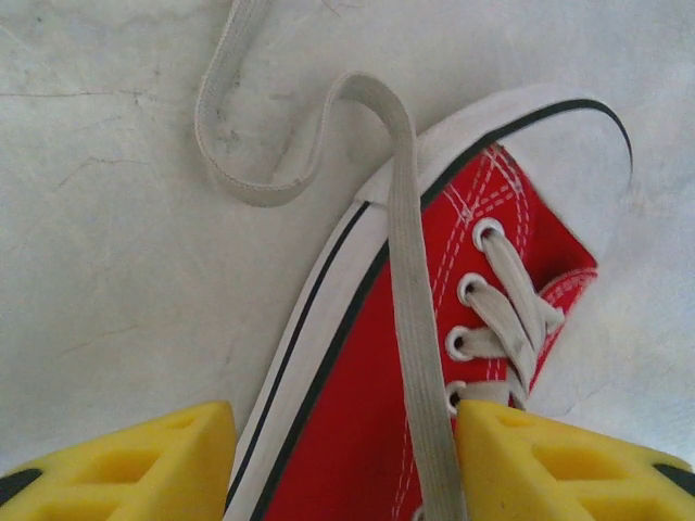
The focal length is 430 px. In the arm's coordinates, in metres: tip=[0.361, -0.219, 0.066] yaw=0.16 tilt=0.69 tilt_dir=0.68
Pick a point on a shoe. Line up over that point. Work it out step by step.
Shoe: pixel (532, 217)
Where the gripper would land: (296, 389)
Error right in the picture ≈ 0.070 m
Error up in the picture ≈ 0.043 m
Picture right, in the arm's axes = (cos(yaw), sin(yaw)) = (cos(0.16), sin(0.16)) = (0.987, 0.159)
Picture up, in the arm's axes = (-sin(yaw), cos(yaw)) = (-0.159, 0.987)
Move = error right * picture right + error up * picture up = 0.070 * (0.987, 0.159) + 0.043 * (-0.159, 0.987) = (0.062, 0.054) m
New position = tip + move = (0.361, -0.219) + (0.062, 0.054) = (0.423, -0.165) m
Length of the move = sqrt(0.062^2 + 0.054^2) = 0.082 m
Lined up before moving (within 0.02 m)? 0.082 >= 0.02, so no
